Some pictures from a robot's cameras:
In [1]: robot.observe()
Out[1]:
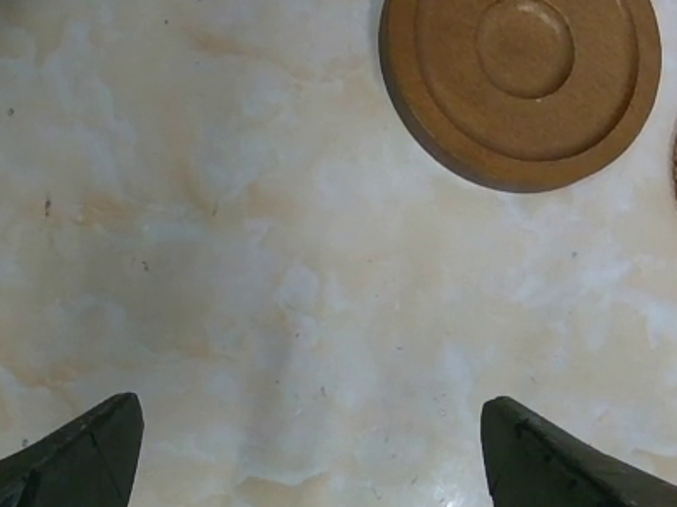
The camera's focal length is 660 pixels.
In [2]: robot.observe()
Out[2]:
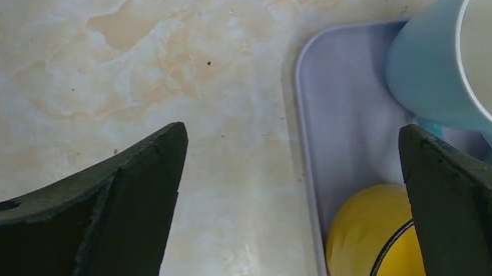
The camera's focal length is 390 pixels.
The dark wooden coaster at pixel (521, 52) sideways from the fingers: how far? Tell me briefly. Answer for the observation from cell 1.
Something like 7.9 centimeters right.

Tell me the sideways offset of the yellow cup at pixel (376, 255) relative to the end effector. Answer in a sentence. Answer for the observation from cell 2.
It comes to 3.7 centimeters right.

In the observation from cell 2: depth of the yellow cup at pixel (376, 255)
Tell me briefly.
Close to 17.3 centimeters.

